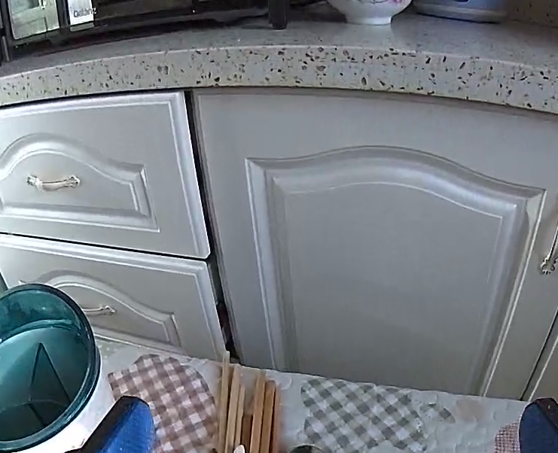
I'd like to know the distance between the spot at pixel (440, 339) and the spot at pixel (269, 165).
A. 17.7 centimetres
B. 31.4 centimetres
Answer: B
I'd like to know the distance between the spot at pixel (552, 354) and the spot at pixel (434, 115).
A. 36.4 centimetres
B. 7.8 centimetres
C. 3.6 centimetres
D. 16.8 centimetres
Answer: A
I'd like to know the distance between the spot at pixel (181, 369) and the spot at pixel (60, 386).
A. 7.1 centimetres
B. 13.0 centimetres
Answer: B
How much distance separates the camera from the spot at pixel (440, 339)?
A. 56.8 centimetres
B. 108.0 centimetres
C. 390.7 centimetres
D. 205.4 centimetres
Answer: A
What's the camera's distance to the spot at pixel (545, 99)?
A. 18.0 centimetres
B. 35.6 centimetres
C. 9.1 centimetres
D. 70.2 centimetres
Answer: B
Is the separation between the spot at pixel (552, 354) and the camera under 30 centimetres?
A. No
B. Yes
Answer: A
